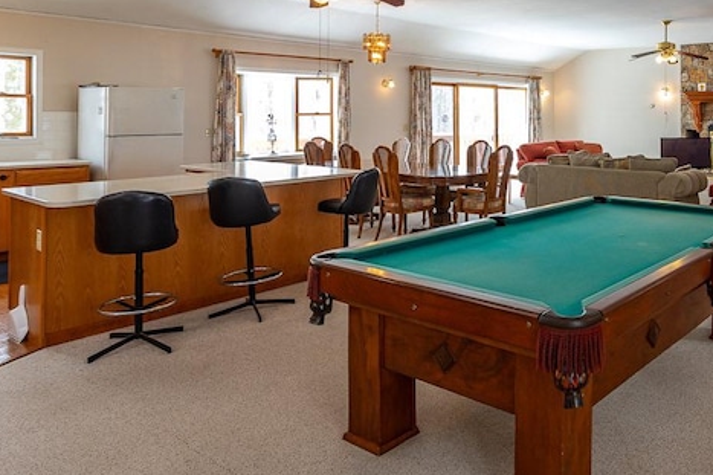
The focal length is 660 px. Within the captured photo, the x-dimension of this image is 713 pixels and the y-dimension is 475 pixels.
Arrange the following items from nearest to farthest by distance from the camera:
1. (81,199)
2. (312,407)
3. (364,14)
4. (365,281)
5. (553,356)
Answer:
(553,356)
(365,281)
(312,407)
(81,199)
(364,14)

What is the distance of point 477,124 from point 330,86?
420cm

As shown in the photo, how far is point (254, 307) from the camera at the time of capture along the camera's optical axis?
16.1ft

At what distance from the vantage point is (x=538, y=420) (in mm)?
2236

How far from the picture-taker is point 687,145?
1292 cm

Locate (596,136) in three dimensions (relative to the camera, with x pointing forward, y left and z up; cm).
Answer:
(1461, -546, 230)

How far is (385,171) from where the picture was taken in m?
7.71

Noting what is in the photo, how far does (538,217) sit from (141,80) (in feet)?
20.3

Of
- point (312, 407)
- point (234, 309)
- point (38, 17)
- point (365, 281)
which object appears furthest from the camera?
point (38, 17)

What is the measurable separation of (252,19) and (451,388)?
762 cm

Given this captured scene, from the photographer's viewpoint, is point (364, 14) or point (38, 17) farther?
point (364, 14)

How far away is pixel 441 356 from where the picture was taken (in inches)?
100

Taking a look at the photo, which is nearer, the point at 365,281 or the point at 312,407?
the point at 365,281

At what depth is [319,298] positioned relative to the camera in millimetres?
2732

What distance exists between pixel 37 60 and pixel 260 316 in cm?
472

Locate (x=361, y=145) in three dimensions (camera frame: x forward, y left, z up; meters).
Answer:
(11.24, -0.09, 1.56)

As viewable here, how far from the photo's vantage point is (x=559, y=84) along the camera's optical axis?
49.5ft

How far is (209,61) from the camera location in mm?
9120

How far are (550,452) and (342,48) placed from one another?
9275 millimetres

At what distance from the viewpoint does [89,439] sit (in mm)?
3046

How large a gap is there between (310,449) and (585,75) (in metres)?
13.7

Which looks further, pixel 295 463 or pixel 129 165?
pixel 129 165

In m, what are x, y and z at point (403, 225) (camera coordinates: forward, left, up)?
(7.85, -0.57, 0.15)
